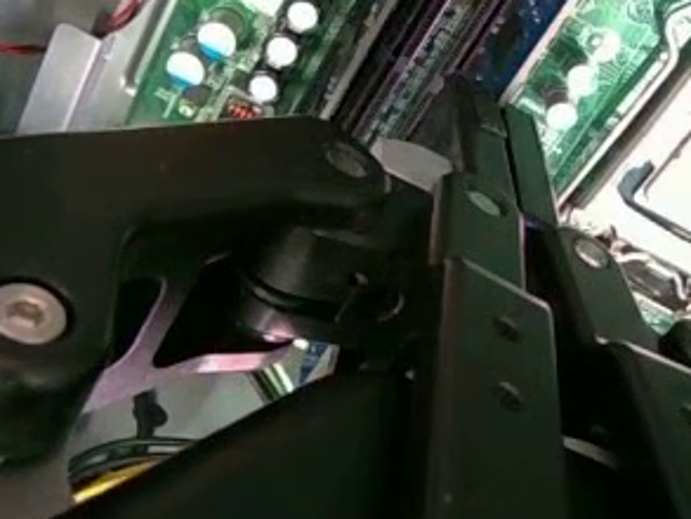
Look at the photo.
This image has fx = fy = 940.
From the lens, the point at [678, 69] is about eighteen centimetres away.
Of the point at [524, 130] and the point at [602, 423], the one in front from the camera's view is the point at [602, 423].
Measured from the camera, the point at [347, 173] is twelve centimetres away.
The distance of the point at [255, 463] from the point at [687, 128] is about fourteen centimetres.
